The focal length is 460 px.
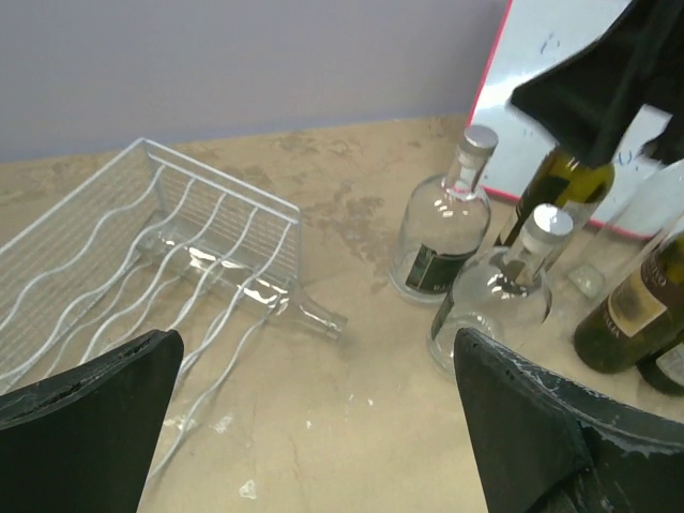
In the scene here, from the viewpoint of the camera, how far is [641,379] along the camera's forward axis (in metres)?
0.55

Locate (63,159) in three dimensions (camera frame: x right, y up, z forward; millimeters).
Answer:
(-413, 145, 676)

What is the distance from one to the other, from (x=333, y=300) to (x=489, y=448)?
462mm

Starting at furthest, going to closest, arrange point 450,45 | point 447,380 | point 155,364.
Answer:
point 450,45
point 447,380
point 155,364

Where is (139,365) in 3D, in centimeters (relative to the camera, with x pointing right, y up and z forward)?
(-5.2, -2.8, 11.8)

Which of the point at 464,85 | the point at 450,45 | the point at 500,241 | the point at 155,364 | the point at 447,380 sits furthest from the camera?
the point at 464,85

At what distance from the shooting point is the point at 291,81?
0.71 metres

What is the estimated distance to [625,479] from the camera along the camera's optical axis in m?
0.06

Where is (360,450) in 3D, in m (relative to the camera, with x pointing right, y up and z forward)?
(0.018, -0.198, 0.467)

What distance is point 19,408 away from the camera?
0.08m

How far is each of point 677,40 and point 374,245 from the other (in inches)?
17.95

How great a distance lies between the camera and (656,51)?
19.5 cm

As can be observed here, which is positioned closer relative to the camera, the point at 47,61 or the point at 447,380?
the point at 447,380

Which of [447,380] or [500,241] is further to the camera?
[500,241]

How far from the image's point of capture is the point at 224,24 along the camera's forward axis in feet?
2.01

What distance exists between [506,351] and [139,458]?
0.10 meters

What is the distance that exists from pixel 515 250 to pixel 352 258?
0.26 m

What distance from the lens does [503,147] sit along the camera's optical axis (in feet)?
2.24

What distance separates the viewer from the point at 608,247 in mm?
584

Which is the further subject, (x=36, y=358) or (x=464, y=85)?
(x=464, y=85)

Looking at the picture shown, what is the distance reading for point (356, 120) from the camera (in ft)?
2.63

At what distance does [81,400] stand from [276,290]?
18.92 inches

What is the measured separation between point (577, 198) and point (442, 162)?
31.6cm
